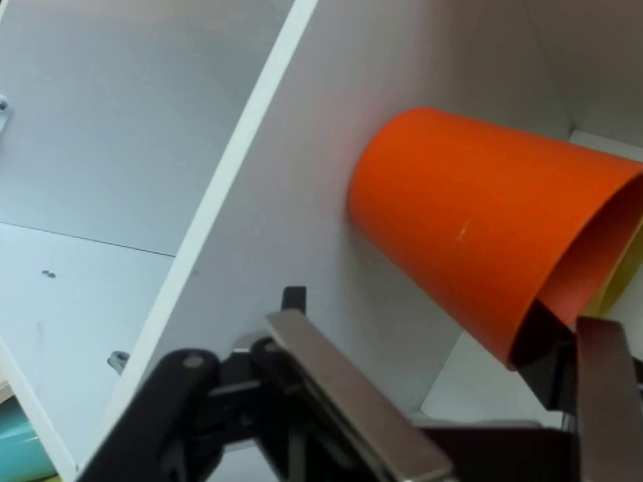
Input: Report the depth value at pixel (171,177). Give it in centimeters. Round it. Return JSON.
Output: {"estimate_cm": 43}
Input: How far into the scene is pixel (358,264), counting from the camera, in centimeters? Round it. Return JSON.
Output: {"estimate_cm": 23}
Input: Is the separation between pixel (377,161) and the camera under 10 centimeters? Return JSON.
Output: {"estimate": false}
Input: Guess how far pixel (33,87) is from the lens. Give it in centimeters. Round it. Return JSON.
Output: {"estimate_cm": 33}
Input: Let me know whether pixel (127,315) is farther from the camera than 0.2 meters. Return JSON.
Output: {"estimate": true}
